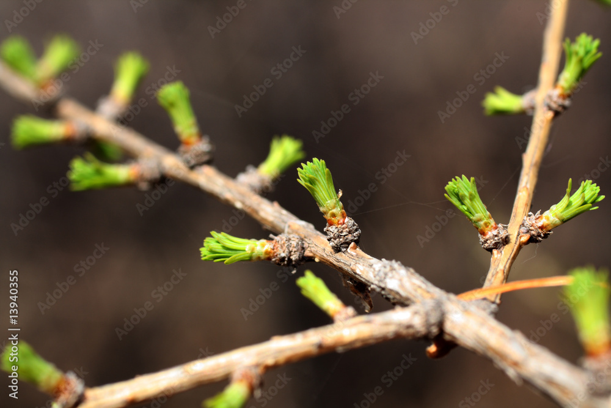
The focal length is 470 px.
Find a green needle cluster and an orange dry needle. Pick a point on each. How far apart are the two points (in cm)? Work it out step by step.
Green needle cluster: pixel (234, 248), depth: about 6.3 cm
Orange dry needle: pixel (516, 287), depth: about 5.8 cm
Gap across the image: about 3.6 cm
Depth gap = 6.3 - 5.8 = 0.5 cm
Distance = sqrt(gap across the image^2 + depth gap^2) = sqrt(3.6^2 + 0.5^2) = 3.6 cm
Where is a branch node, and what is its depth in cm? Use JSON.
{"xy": [255, 180], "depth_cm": 8.2}
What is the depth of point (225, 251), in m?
0.06
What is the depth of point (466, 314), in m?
0.05
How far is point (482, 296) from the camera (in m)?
0.06
